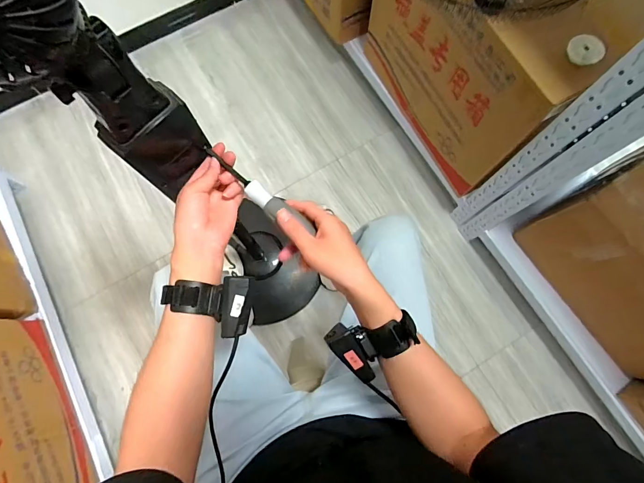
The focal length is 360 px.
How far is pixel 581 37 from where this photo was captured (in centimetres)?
66.7

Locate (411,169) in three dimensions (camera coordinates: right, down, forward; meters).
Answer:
(0.319, -0.258, 1.279)

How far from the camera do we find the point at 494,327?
3.663 ft

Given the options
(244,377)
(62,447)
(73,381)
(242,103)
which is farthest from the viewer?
(242,103)

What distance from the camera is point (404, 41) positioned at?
1.005m

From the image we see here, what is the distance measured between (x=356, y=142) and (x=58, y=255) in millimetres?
1099

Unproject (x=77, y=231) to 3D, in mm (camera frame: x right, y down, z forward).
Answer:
(-827, -34, 1204)

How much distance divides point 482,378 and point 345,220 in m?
0.648

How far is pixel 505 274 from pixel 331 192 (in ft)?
2.035

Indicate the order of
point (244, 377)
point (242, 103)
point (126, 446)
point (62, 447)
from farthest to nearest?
1. point (242, 103)
2. point (62, 447)
3. point (244, 377)
4. point (126, 446)

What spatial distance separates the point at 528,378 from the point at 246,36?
154.6 cm

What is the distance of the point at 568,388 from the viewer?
3.470ft

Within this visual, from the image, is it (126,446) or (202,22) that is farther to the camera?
(202,22)

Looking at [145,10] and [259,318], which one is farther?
[145,10]

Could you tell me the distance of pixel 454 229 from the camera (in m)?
1.227

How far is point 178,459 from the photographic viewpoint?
0.348 m

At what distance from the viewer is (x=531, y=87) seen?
2.414ft

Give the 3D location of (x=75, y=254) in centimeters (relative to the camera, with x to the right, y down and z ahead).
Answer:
(-82.4, 4.3, 119.1)

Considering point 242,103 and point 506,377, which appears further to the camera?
point 242,103

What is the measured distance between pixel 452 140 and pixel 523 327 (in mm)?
609

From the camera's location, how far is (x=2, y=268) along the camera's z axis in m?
0.917

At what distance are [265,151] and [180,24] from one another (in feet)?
2.016

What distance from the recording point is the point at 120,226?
1.238 m
